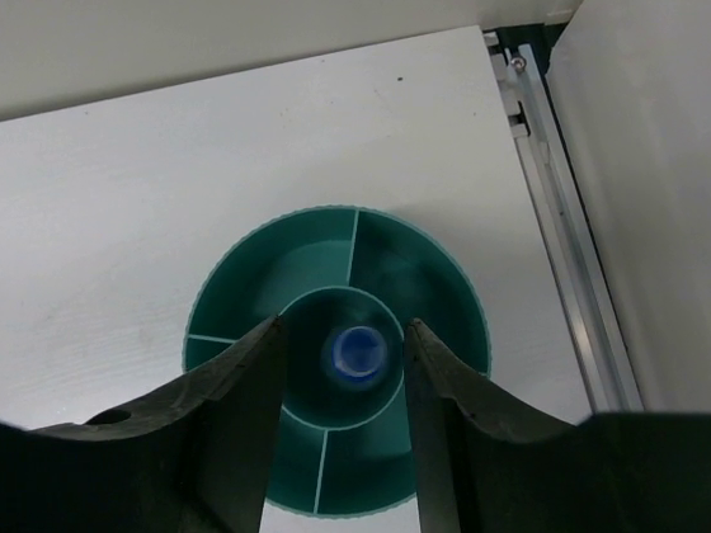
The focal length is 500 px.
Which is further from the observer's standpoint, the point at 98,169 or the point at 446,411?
the point at 98,169

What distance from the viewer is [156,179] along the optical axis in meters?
0.350

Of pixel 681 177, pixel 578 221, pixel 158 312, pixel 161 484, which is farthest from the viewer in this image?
pixel 578 221

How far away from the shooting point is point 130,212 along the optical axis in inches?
13.62

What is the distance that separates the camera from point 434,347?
11.7cm

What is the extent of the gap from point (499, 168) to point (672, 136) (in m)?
0.107

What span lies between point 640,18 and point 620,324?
0.710 feet

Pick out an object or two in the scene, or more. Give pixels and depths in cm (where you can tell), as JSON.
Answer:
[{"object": "metal rail", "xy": [574, 231], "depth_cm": 39.5}, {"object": "blue pen", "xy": [354, 355]}]

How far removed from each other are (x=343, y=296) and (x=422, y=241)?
0.183 ft

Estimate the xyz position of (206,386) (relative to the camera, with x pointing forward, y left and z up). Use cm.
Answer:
(9.3, 2.8, -2.2)

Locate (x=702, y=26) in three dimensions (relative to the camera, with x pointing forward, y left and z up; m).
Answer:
(0.244, -0.174, 0.121)

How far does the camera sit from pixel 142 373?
330 millimetres

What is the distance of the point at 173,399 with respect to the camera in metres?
0.086

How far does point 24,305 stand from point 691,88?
0.428 m

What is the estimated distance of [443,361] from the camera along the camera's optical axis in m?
0.107

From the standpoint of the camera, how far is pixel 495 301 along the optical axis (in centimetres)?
33.9

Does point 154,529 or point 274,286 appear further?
point 274,286

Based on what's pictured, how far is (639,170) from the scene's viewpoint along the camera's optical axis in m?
0.324
